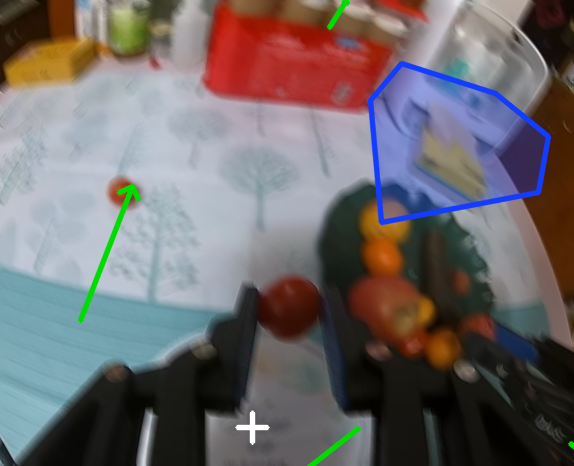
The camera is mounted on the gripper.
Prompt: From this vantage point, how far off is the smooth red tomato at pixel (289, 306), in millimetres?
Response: 109 millimetres.

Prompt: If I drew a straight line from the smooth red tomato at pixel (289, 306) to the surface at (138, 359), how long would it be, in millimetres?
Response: 172 millimetres.

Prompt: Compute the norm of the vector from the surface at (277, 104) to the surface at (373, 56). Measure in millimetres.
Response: 173 millimetres.

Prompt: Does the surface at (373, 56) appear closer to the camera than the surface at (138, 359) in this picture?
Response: No.

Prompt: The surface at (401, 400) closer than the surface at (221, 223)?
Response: Yes.

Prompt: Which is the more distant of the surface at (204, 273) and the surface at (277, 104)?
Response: The surface at (277, 104).

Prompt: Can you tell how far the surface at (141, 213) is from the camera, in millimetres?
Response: 274 millimetres.

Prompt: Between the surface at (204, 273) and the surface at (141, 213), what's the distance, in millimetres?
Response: 94 millimetres.

